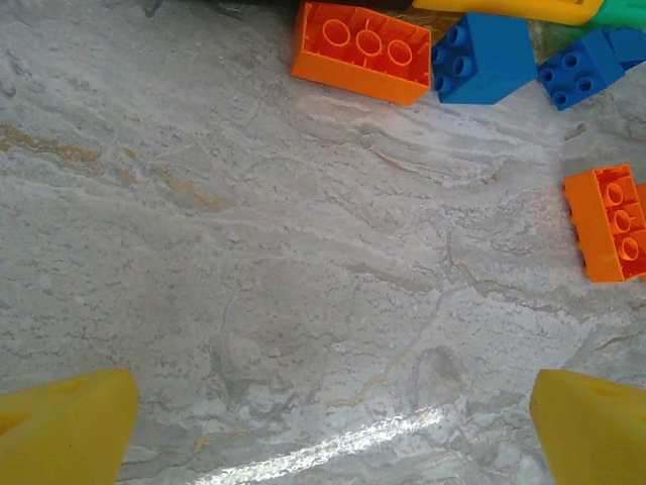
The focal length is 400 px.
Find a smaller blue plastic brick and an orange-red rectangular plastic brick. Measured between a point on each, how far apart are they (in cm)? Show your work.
Smaller blue plastic brick: pixel (583, 68), depth ~ 22.0 cm
Orange-red rectangular plastic brick: pixel (602, 196), depth ~ 22.2 cm
Difference in the image plane ~ 7.3 cm
Depth difference = 22.2 - 22.0 = 0.2 cm
Total distance = sqrt(difference in the image plane**2 + depth difference**2) = sqrt(7.3**2 + 0.2**2) = 7.3 cm
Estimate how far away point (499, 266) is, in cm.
21.4
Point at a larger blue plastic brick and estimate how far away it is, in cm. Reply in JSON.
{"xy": [482, 60], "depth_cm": 18.8}
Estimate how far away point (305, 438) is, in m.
0.17
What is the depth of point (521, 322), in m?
0.21
